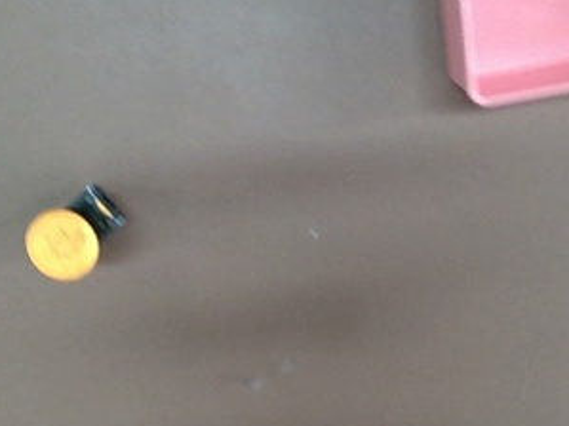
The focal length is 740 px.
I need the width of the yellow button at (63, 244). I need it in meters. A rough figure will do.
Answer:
Approximately 0.04 m.
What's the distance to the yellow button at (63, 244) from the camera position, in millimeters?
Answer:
Roughly 402 mm from the viewpoint.
